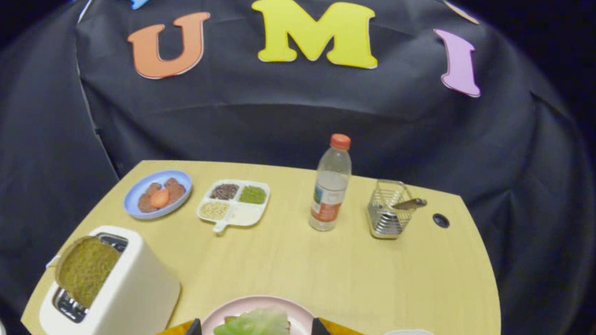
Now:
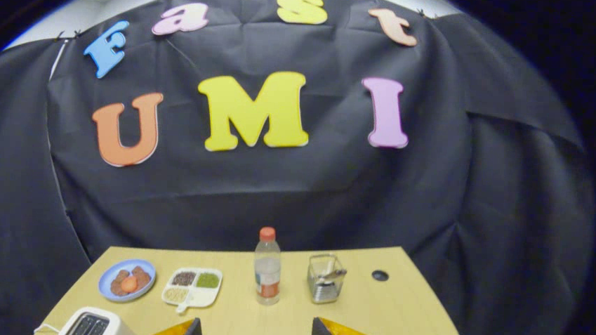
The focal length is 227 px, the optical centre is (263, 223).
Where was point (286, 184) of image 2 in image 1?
[350, 103]
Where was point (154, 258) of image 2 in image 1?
[191, 170]
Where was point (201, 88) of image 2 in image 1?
[255, 6]
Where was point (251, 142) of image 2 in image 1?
[312, 57]
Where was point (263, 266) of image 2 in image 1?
[327, 181]
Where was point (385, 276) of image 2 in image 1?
[445, 222]
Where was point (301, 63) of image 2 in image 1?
[367, 1]
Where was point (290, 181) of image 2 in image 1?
[355, 101]
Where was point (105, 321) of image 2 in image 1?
[124, 243]
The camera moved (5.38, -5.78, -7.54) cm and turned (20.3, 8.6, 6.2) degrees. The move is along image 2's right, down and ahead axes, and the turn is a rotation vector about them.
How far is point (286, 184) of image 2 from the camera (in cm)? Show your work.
Match in image 1: (350, 103)
Lens distortion: too large to triangulate
Depth by eye: about 77.2 cm
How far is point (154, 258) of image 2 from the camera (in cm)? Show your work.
Match in image 1: (191, 170)
Lens distortion: too large to triangulate
Depth by eye: about 74.0 cm
